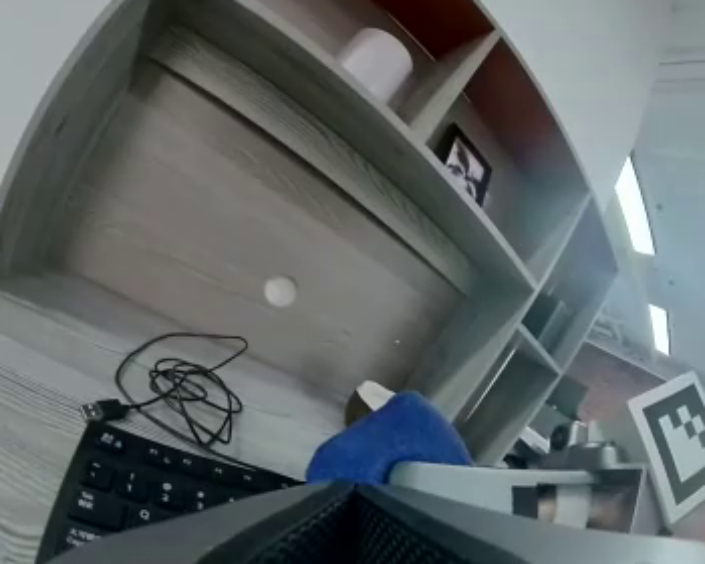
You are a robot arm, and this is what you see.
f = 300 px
* **the spot at pixel (111, 186) or the spot at pixel (192, 395) in front:** the spot at pixel (192, 395)
* **estimated depth of the spot at pixel (105, 246):** 32.9 centimeters
* **the spot at pixel (403, 325) / the spot at pixel (534, 97) distance:** 42.0 centimeters
* **range to the spot at pixel (403, 325):** 53.6 centimeters
